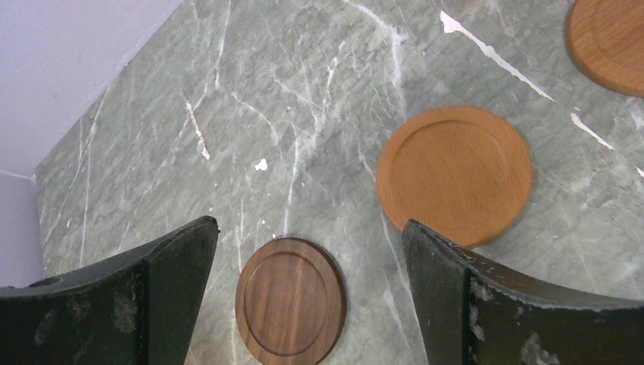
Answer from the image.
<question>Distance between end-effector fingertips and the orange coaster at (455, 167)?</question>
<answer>10.4 centimeters</answer>
